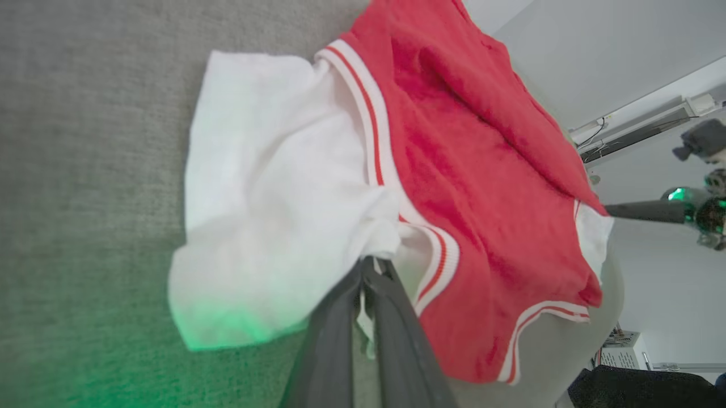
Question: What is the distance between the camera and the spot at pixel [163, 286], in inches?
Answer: 3.4 inches.

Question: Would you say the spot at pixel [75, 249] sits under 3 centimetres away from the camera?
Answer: No.

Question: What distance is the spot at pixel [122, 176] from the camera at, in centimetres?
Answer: 8.9 centimetres.

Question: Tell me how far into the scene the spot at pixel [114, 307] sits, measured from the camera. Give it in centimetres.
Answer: 7.9 centimetres.

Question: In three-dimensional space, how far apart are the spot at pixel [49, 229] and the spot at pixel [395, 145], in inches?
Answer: 5.3 inches.

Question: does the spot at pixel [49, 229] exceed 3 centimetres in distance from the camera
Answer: Yes.

